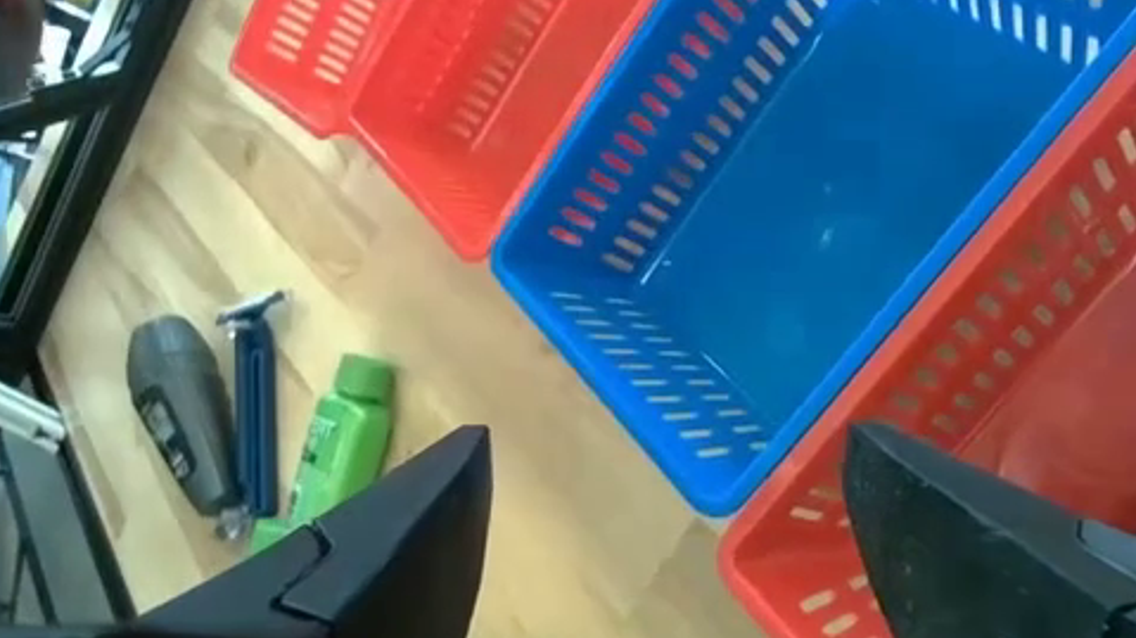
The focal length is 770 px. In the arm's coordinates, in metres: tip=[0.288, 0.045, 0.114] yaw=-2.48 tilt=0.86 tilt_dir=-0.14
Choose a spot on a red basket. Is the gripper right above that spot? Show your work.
Red basket: pixel (1070, 361)
Where the gripper would land: (942, 486)
Gap right in the image ≈ 0.033 m
Gap up in the image ≈ 0.030 m
Image right, in the arm's axes = (cos(yaw), sin(yaw)) = (cos(-2.48), sin(-2.48)) = (-0.789, -0.614)
Image up, in the arm's axes = (-sin(yaw), cos(yaw)) = (0.614, -0.789)
Move = gap right * image right + gap up * image up = 0.033 * (-0.789, -0.614) + 0.030 * (0.614, -0.789) = (-0.008, -0.044) m
Goal = tip + move = (0.288, 0.045) + (-0.008, -0.044) = (0.280, 0.001) m
Length of the move = sqrt((-0.008)^2 + (-0.044)^2) = 0.045 m
Lined up (within 0.02 m)? 0.045 >= 0.02, so no
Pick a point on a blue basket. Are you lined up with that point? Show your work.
Blue basket: pixel (864, 62)
Where the gripper would land: (942, 486)
Gap right in the image ≈ -0.011 m
Gap up in the image ≈ 0.129 m
Image right, in the arm's axes = (cos(yaw), sin(yaw)) = (cos(-2.48), sin(-2.48)) = (-0.789, -0.614)
Image up, in the arm's axes = (-sin(yaw), cos(yaw)) = (0.614, -0.789)
Move = gap right * image right + gap up * image up = -0.011 * (-0.789, -0.614) + 0.129 * (0.614, -0.789) = (0.088, -0.095) m
Goal = tip + move = (0.288, 0.045) + (0.088, -0.095) = (0.376, -0.050) m
Length of the move = sqrt(0.088^2 + (-0.095)^2) = 0.129 m
Lined up (within 0.02 m)? 0.129 >= 0.02, so no
